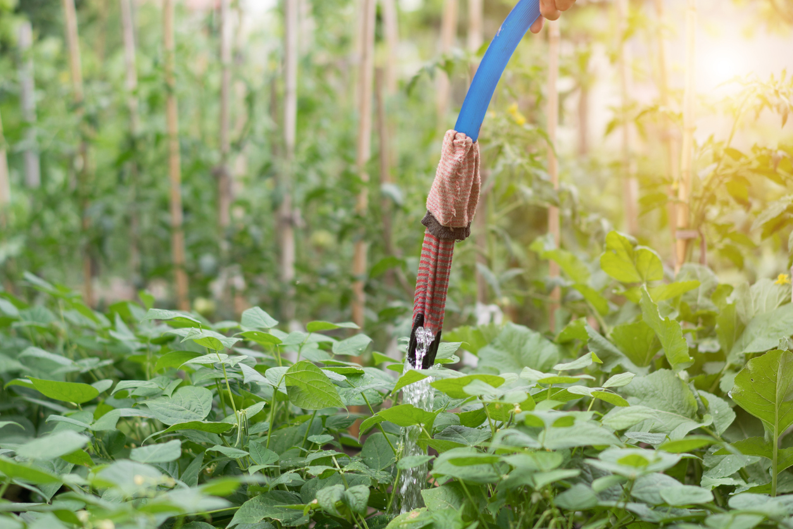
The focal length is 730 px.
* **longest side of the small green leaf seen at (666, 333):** 0.14 meters.
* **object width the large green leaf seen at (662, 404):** 0.10 meters.
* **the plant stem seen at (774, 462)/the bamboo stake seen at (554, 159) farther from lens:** The bamboo stake.
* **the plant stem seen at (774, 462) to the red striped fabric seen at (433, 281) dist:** 0.55 meters.
